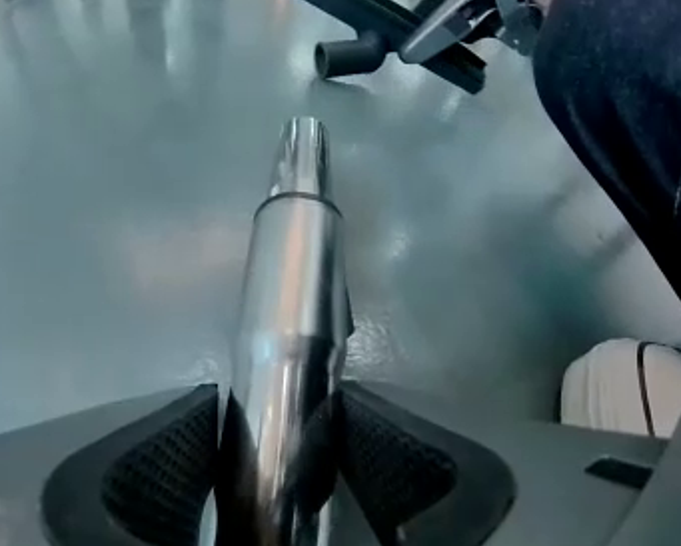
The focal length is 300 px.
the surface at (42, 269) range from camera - 11.1 centimetres
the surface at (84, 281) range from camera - 11.6 centimetres
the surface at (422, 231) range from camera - 19.1 centimetres
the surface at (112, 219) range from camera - 13.7 centimetres
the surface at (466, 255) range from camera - 19.0 centimetres
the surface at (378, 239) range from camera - 17.9 centimetres
